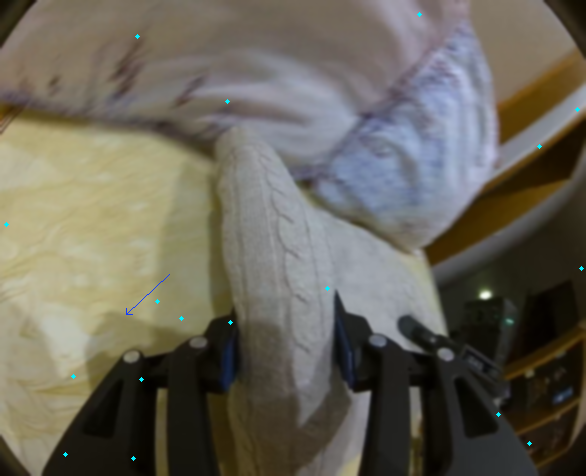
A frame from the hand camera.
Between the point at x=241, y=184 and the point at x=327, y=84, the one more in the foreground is the point at x=241, y=184.
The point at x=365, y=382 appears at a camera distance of 6.6 centimetres.
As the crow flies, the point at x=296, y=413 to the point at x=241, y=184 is 11.5 centimetres.
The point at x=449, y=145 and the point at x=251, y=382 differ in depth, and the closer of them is the point at x=251, y=382.
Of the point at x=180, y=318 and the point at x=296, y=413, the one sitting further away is the point at x=180, y=318.
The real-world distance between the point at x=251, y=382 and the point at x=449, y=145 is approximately 34.3 centimetres.
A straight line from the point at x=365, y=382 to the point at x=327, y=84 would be 20.9 centimetres long.
